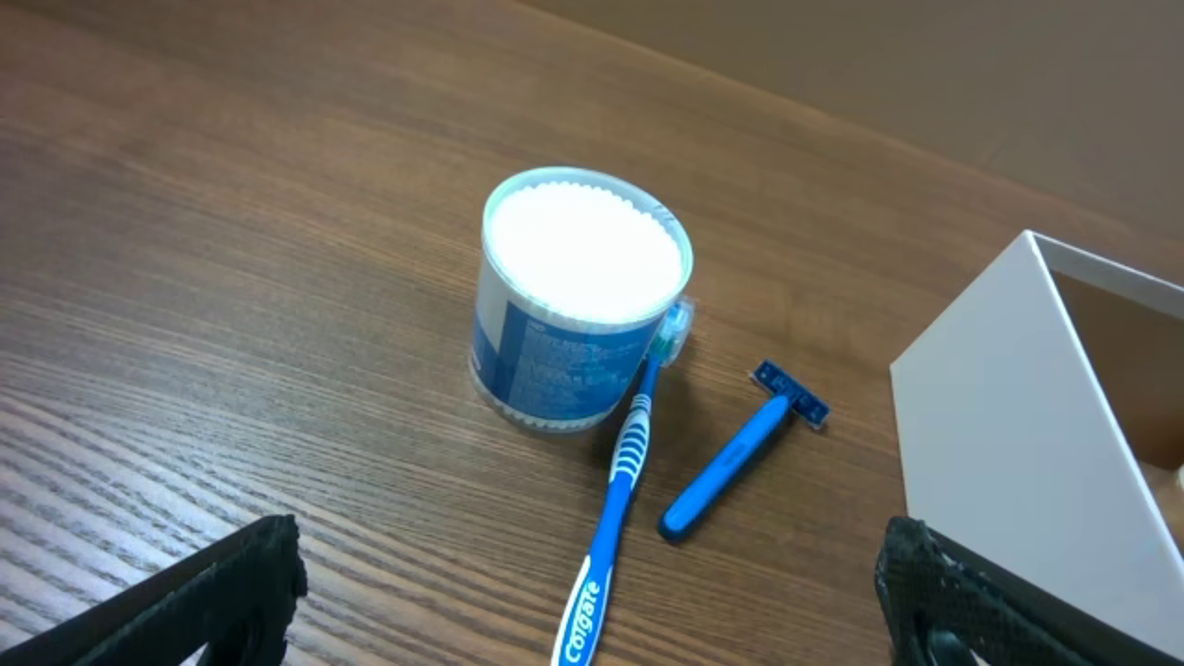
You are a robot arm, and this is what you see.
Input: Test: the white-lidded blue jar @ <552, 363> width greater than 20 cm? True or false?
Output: false
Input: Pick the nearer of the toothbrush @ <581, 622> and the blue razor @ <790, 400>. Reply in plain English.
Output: The toothbrush @ <581, 622> and the blue razor @ <790, 400> differ in depth, and the closer of them is the toothbrush.
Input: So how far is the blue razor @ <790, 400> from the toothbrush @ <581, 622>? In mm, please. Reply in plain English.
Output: Measured point to point, the blue razor @ <790, 400> and the toothbrush @ <581, 622> are 150 mm apart.
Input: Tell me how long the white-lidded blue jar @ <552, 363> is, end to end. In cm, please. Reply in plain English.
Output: The length of the white-lidded blue jar @ <552, 363> is about 11.0 cm.
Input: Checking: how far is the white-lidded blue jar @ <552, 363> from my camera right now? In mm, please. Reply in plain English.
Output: The estimated depth of the white-lidded blue jar @ <552, 363> from the camera is 226 mm.
